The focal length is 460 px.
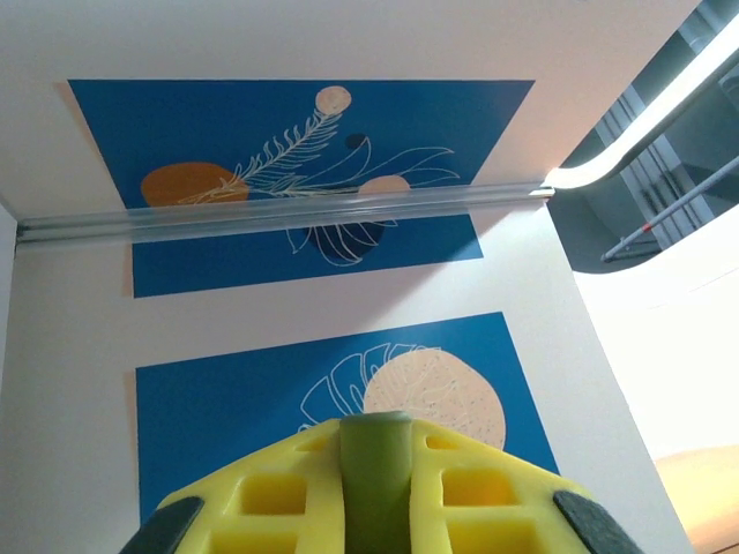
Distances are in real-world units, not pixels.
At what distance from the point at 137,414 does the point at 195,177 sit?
1.173 feet

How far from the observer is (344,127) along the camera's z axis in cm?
67.9

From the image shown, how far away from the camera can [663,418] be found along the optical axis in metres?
1.32

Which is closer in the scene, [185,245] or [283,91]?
[283,91]

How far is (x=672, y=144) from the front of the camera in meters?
2.18

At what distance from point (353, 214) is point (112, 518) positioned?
590 millimetres

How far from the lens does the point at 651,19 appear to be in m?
0.63

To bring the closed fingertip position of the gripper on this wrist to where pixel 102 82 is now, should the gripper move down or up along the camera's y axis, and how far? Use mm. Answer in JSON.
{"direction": "up", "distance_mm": 256}

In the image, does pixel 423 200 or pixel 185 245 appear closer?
pixel 185 245

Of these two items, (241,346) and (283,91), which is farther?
(241,346)

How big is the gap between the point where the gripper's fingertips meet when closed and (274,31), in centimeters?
53.1

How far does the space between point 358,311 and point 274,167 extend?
0.900ft

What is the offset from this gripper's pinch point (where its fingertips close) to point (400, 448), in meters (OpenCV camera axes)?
(0.003, -0.009, -0.025)

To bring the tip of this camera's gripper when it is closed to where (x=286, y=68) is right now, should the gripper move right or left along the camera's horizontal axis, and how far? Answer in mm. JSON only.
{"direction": "left", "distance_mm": 105}

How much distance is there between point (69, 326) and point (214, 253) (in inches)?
9.25

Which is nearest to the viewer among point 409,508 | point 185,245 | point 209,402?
point 409,508

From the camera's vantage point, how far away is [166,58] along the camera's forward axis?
1.656 feet

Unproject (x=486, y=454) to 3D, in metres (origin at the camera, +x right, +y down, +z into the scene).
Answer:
(0.019, 0.029, 0.075)

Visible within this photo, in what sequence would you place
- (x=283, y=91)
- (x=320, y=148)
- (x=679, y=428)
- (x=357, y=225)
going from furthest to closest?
1. (x=679, y=428)
2. (x=357, y=225)
3. (x=320, y=148)
4. (x=283, y=91)

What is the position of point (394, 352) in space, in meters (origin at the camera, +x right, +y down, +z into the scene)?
(0.041, 0.128, 0.764)

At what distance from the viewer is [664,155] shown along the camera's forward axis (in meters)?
2.24

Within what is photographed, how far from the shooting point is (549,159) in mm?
910

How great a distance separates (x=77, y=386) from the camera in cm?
62.8

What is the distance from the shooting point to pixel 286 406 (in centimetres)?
68.6

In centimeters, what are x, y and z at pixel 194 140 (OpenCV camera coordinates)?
(-24.4, -18.9, 62.7)

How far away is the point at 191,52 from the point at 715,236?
1.74 m

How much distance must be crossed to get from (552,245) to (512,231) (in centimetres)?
9.3
